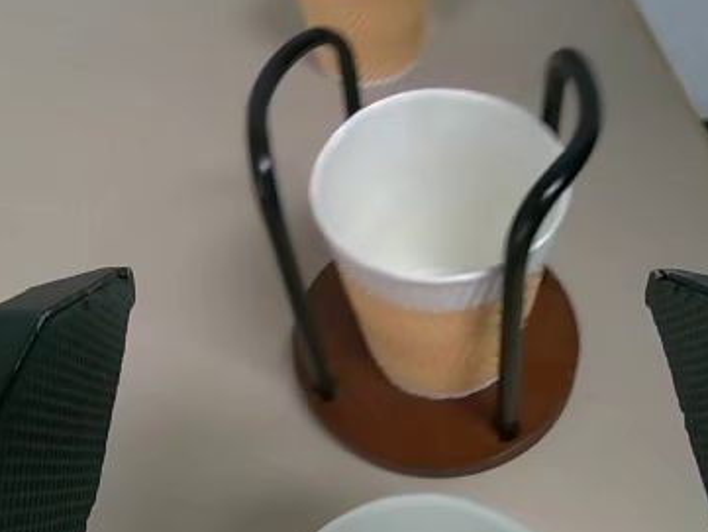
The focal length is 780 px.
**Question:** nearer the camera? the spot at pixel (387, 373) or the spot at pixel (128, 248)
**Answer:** The spot at pixel (387, 373).

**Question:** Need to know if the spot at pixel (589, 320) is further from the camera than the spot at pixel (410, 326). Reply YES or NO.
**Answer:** YES.

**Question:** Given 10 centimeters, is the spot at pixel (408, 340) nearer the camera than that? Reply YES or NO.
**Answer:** NO.

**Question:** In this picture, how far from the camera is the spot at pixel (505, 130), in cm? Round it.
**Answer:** 24 centimeters.

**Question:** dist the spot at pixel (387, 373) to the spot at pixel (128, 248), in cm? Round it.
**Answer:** 14 centimeters.

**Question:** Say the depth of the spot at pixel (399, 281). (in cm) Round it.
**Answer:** 21 centimeters.

